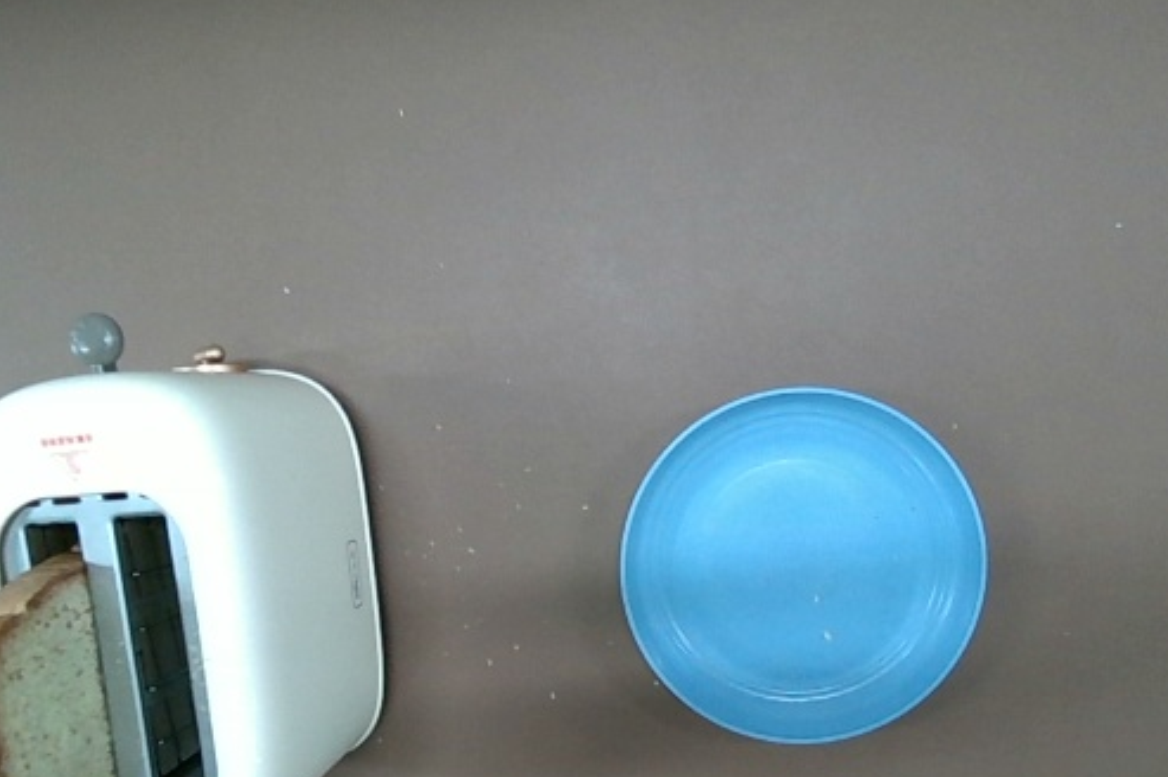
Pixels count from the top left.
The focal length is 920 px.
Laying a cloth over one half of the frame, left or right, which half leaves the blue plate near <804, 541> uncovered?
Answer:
left
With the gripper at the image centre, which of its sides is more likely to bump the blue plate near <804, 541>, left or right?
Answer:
right
